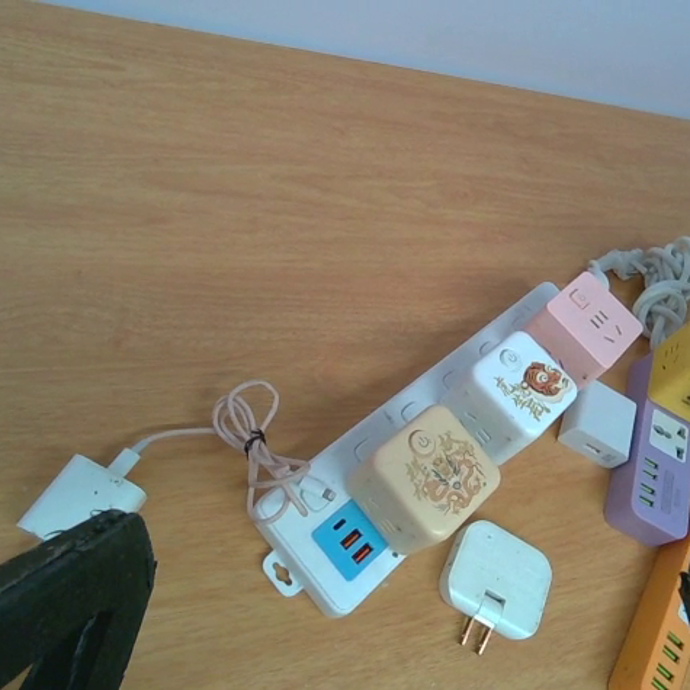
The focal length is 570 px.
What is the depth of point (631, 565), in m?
0.405
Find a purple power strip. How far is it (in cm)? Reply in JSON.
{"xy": [650, 487], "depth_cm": 40.7}
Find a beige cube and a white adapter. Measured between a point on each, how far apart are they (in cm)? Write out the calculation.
Beige cube: pixel (423, 483), depth ≈ 28.5 cm
White adapter: pixel (494, 577), depth ≈ 35.0 cm
Difference in the image plane ≈ 8.7 cm
Depth difference = 35.0 - 28.5 = 6.5 cm
Distance = √(difference in the image plane² + depth difference²) = √(8.7² + 6.5²) = 10.9 cm
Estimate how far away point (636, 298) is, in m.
0.548
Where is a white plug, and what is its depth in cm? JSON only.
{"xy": [84, 490], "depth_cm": 28.7}
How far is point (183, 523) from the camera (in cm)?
32.0
